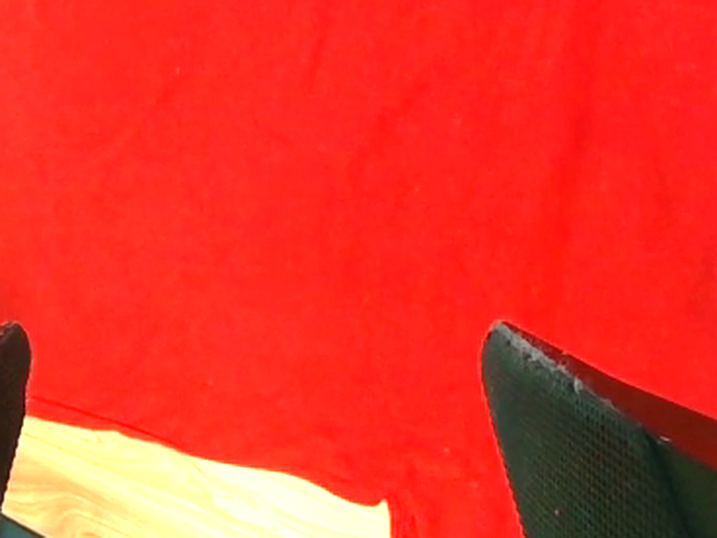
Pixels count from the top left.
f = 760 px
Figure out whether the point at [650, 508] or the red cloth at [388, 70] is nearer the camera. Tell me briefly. It's the point at [650, 508].
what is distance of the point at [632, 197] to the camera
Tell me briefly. The camera is 28.6 centimetres from the point at [632, 197].
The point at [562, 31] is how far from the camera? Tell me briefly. 29.2 centimetres, roughly.
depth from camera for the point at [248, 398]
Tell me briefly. 38.2 centimetres, roughly.
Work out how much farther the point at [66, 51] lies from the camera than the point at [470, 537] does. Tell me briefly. 9.8 centimetres farther.
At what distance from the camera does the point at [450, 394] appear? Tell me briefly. It's roughly 33.0 centimetres from the lens.
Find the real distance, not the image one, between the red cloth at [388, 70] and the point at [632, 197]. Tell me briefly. About 11.3 centimetres, straight-line.
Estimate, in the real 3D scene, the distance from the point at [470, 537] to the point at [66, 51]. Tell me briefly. Around 34.2 centimetres.
